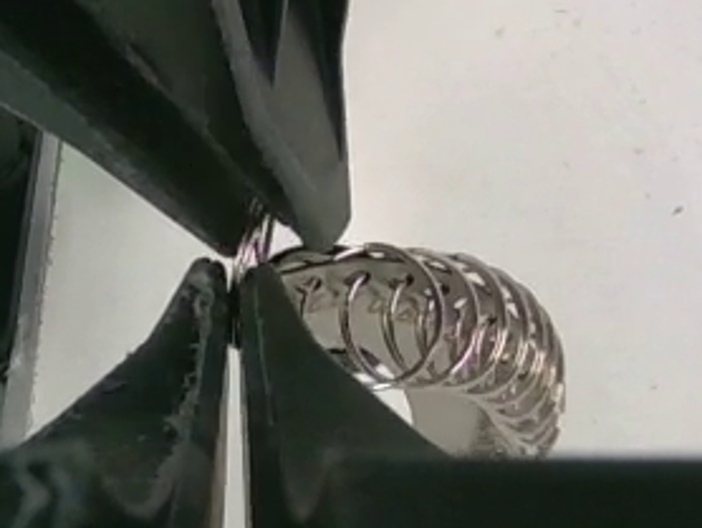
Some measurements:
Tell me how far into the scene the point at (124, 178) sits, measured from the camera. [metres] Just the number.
0.126

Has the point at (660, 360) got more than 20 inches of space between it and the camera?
No

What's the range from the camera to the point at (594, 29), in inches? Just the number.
19.9

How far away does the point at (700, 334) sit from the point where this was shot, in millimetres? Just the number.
403

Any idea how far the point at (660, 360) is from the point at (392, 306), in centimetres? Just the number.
26.3

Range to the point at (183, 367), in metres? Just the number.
0.101

